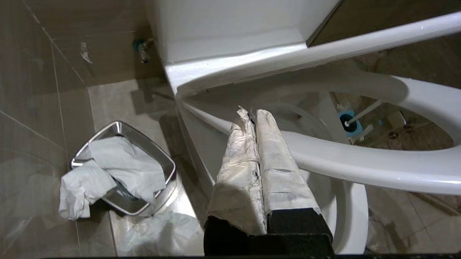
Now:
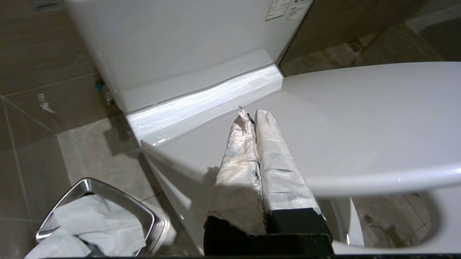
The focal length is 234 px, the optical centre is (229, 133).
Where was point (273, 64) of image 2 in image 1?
[304, 42]
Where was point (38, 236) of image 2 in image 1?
[73, 163]
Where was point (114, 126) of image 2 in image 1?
[140, 88]
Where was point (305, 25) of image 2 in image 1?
[338, 15]
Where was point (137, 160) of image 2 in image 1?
[158, 122]
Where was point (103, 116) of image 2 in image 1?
[132, 77]
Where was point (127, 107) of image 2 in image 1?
[168, 58]
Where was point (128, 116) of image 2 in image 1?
[166, 67]
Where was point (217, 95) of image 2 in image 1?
[249, 62]
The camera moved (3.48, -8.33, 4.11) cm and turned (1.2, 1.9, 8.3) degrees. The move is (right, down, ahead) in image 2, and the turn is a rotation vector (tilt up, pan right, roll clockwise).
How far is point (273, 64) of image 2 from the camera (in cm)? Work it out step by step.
In image 1: (304, 42)
Lens distortion: small
With the camera's turn undone = (304, 42) rotated by (-1.2, -1.9, -8.3) degrees = (282, 39)
Disparity in y = 39 - 64 = -25 px
Pixels from centre = 39 - 133 = -94 px
Depth = (focal length * move down - pixels from centre * move ahead) / disparity = (234 * (-8.33) - (-94) * 4.11) / (-25) = (-1949.22 - (-386.34)) / (-25) = -1562.88 / (-25) = 62.5 cm
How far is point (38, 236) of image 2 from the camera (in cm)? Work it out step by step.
In image 1: (73, 163)
Lens distortion: small
With the camera's turn undone = (73, 163) rotated by (-1.2, -1.9, -8.3) degrees = (67, 192)
Disparity in y = 192 - 236 = -44 px
Pixels from centre = 192 - 133 = 59 px
Depth = (focal length * move down - pixels from centre * move ahead) / disparity = (234 * (-8.33) - 59 * 4.11) / (-44) = (-1949.22 - 242.49) / (-44) = -2191.71 / (-44) = 49.8 cm
